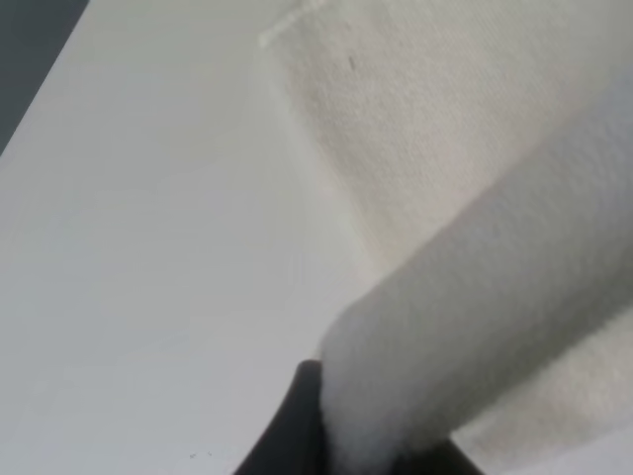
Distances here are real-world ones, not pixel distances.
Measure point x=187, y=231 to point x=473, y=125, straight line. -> 12.6cm
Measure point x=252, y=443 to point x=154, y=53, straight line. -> 17.4cm
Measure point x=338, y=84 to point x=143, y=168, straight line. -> 9.9cm
